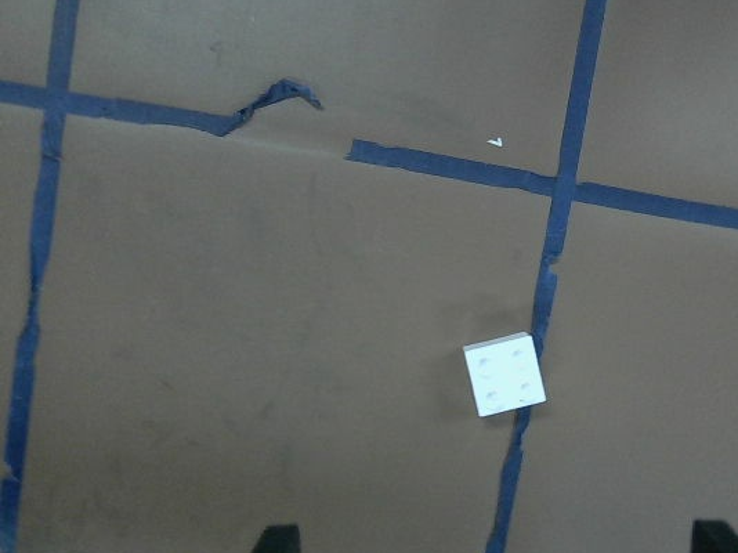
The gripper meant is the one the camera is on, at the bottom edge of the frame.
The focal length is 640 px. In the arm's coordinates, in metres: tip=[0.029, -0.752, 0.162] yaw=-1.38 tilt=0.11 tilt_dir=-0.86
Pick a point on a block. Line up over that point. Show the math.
Block: pixel (502, 365)
Spot straight below the gripper: (440, 406)
Gap right in the image ≈ 0.027 m
Gap up in the image ≈ 0.022 m
Image right, in the arm's axes = (cos(yaw), sin(yaw)) = (cos(-1.38), sin(-1.38)) = (0.190, -0.982)
Image up, in the arm's axes = (-sin(yaw), cos(yaw)) = (0.982, 0.190)
Move = gap right × image right + gap up × image up = 0.027 × (0.190, -0.982) + 0.022 × (0.982, 0.190) = (0.027, -0.022) m
Target = tip + move = (0.029, -0.752) + (0.027, -0.022) = (0.056, -0.774) m
Length of the move = √(0.027² + (-0.022)²) = 0.035 m
Lined up before moving (within 0.02 m)? 0.035 ≥ 0.02, so no
